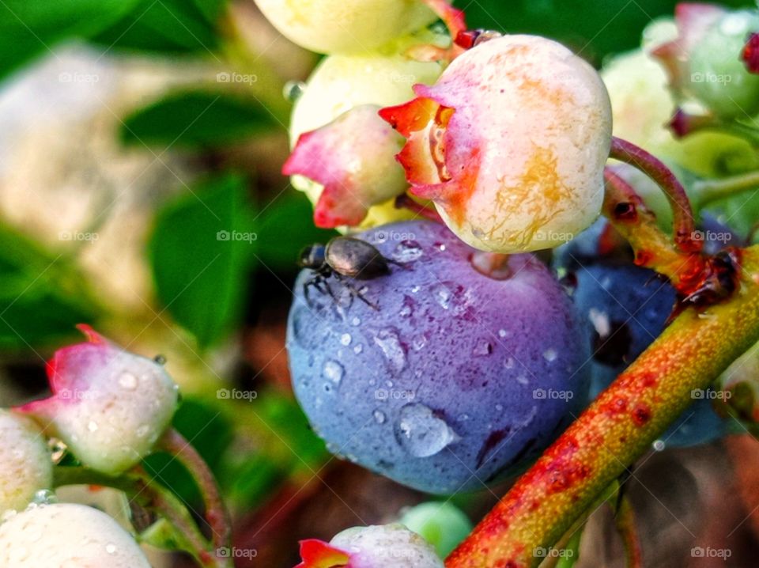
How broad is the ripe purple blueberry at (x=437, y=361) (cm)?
1.4cm
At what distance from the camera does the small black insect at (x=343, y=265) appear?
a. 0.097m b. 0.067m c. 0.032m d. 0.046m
b
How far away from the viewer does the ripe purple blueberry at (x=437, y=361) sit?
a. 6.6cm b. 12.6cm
a
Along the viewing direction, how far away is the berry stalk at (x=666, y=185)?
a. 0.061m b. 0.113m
a
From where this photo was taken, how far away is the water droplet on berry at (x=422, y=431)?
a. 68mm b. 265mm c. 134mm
a
